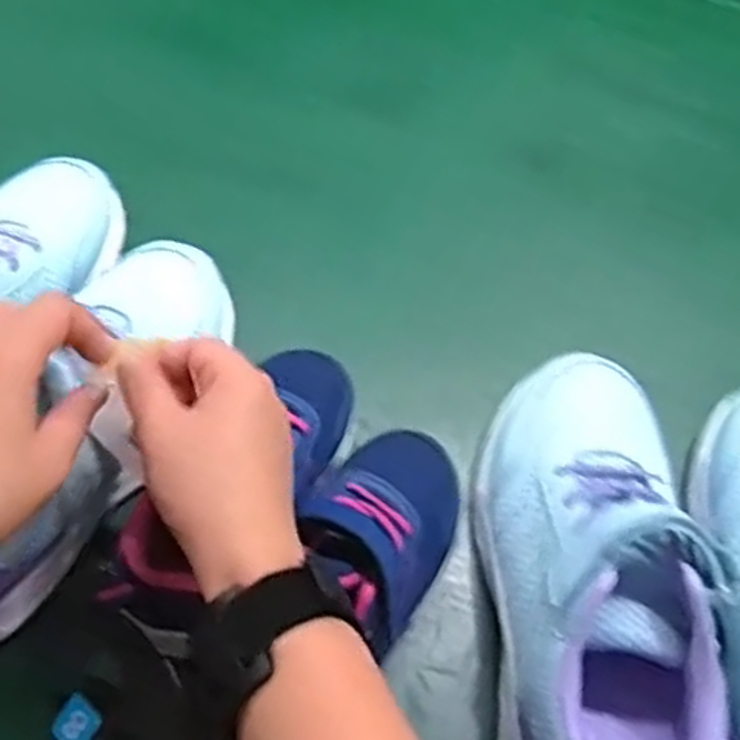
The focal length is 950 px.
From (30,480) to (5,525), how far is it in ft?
0.059

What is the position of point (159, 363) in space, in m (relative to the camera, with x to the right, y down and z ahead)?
(-0.090, -0.003, 0.399)

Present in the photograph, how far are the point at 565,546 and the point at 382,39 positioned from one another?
52.3 cm

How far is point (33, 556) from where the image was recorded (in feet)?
1.411

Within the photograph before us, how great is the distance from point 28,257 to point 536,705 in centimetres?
32.5

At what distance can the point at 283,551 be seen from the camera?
0.338 meters

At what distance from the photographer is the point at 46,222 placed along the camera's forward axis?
500 mm

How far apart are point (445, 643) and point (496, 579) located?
40mm

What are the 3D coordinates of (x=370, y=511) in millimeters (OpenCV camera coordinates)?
(-1, 64, 442)

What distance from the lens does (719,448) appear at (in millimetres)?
515

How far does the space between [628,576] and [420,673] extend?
0.107 meters

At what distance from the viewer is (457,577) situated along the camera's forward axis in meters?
0.489

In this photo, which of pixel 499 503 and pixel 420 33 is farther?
pixel 420 33

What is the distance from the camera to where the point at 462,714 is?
455mm

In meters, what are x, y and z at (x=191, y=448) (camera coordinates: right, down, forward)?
(-0.067, 0.029, 0.350)

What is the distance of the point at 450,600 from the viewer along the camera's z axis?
0.485 m

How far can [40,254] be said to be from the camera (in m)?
0.489

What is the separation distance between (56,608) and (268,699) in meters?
0.197

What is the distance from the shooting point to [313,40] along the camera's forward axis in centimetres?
79.5
